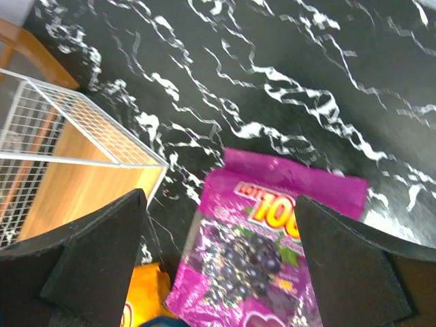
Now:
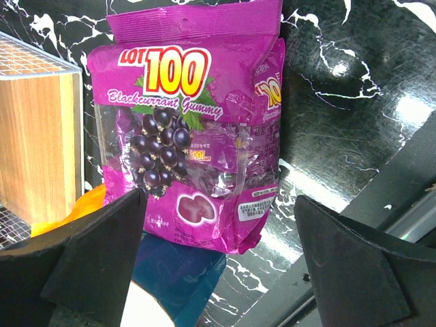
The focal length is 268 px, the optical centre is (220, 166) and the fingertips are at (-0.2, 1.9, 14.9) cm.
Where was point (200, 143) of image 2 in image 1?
[289, 275]
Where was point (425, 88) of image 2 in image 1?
out of view
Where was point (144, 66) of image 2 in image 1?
[257, 201]
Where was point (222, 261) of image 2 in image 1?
out of view
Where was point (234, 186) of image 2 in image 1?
[312, 322]
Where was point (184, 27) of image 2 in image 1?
[288, 177]
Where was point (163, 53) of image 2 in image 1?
[277, 198]
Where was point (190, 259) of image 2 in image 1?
out of view
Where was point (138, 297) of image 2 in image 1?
out of view
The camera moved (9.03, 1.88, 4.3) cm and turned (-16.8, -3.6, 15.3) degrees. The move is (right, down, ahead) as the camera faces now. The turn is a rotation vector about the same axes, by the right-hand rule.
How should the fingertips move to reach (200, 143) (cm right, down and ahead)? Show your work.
Same point in image 1: (289, 275)
Lens distortion: small
Corrected for the turn = (289, 275) rotated by (16.8, 3.6, -15.3) degrees = (318, 170)
Disparity in x = 318 - 200 = 118 px
Pixels from centre = 318 - 220 = 98 px
Depth = (focal length * move right - pixels from centre * move ahead) / disparity = (268 * 9.03 - 98 * 4.3) / 118 = (2420.04 - 421.4) / 118 = 1998.64 / 118 = 16.9 cm
Right of the camera = (x - centre x) * depth / focal length = (200 - 220) * 16.9 / 268 = -1.3 cm
Down from the camera = (y - centre y) * depth / focal length = (143 - 166) * 16.9 / 268 = -1.5 cm
From the fingertips = (right, down, depth) - fingertips = (-1.3, -1.5, 16.9) - (-0.2, 1.9, 14.9) = (-1.1, -3.4, 2.0) cm
Between the fingers? no
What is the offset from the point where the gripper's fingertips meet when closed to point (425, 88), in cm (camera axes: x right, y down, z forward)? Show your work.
Same point in image 1: out of view, so can't triangulate
Depth ≈ 16.0 cm
Right of the camera ≈ 12.4 cm
Down from the camera ≈ -4.7 cm
From the fingertips = (right, down, depth) - fingertips = (12.4, -4.7, 16.0) - (-0.2, 1.9, 14.9) = (12.6, -6.6, 1.1) cm
Between the fingers? no
